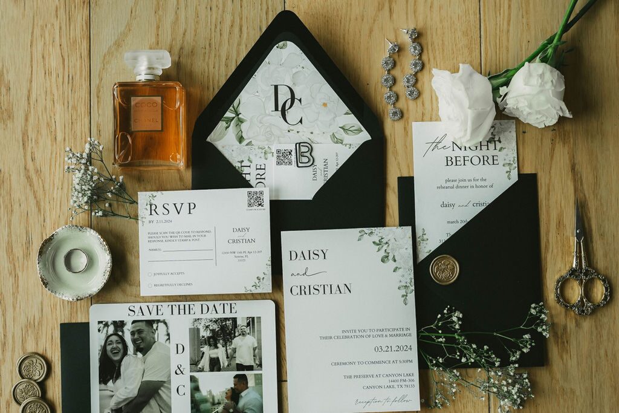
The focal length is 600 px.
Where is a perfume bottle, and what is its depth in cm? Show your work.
Location: (149, 114)
Edges: (147, 50), (150, 168)
Size in the image = sqrt((150 - 147)^2 + (168 - 50)^2) = 118 px
Real size: about 11.2 cm
Distance from the camera = focal length * real size / size in the image = 600 * 11.2 / 118 = 56.9 cm
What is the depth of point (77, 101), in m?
0.588
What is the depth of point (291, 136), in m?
0.579
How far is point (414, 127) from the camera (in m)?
0.584
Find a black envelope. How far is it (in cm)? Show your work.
Location: (340, 189)
Edges: (243, 59), (349, 227)
Size in the image = sqrt((349 - 243)^2 + (227 - 59)^2) = 199 px
Real size: about 19.2 cm
Distance from the camera = focal length * real size / size in the image = 600 * 19.2 / 199 = 57.9 cm
